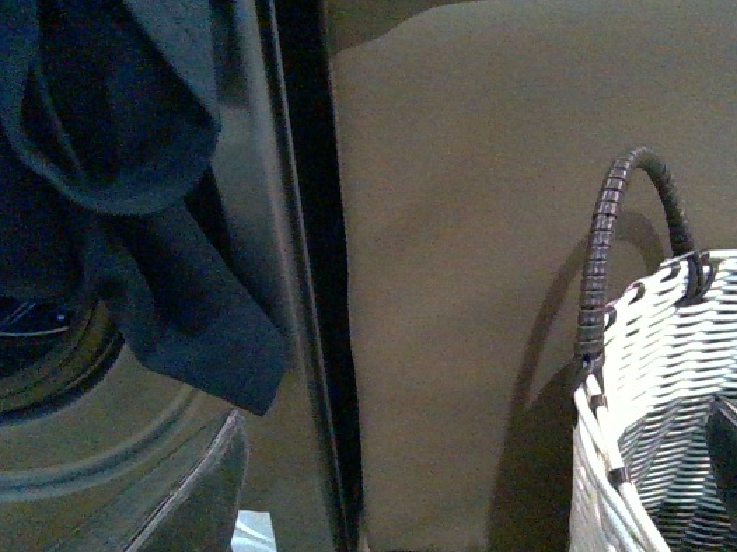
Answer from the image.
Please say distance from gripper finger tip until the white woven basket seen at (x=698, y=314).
0.310 m

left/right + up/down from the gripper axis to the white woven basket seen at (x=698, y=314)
right by 0.172 m / down by 0.122 m

